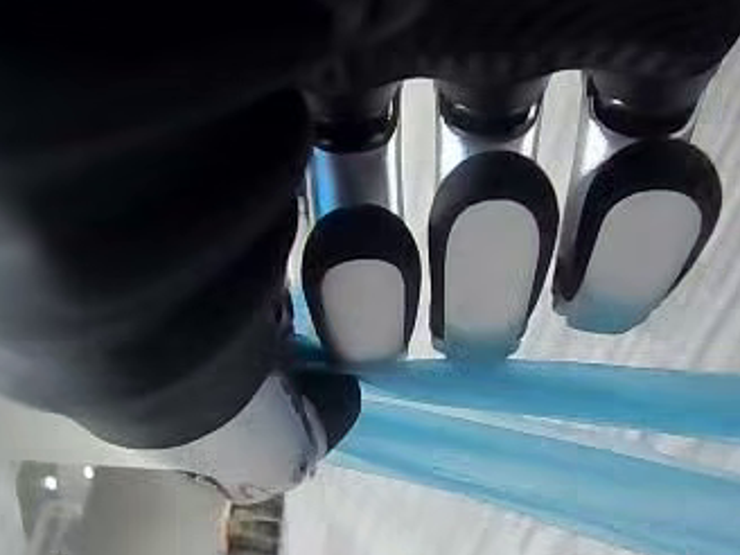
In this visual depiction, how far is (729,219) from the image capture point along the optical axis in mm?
1050

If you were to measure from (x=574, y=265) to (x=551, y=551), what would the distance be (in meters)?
1.45

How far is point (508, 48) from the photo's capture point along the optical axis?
70 millimetres

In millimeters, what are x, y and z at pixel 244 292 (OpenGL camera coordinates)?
(-12, -2, -68)

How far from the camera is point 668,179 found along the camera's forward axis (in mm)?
111

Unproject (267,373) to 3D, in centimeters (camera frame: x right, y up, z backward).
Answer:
(-1.3, -1.2, -8.2)

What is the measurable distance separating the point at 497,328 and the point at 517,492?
3.5 cm

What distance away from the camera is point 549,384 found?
112 mm

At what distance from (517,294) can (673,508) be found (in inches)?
2.86

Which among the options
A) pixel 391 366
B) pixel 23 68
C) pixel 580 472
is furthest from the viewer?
pixel 580 472

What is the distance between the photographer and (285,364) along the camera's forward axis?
0.09 m

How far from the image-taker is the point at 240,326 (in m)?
0.07

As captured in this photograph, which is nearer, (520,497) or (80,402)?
(80,402)

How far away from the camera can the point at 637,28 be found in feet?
0.23

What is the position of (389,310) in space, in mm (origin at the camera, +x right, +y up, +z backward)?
(3, -5, -103)

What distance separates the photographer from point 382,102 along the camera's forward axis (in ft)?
0.31

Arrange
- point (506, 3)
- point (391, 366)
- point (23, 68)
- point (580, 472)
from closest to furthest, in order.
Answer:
point (23, 68) → point (506, 3) → point (391, 366) → point (580, 472)

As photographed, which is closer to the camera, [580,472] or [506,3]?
[506,3]

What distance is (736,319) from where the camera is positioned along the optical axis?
988 mm

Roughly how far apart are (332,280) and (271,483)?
0.107 feet

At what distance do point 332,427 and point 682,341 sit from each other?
1.12 m

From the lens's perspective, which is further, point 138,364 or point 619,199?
point 619,199

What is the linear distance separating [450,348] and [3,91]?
0.276 feet
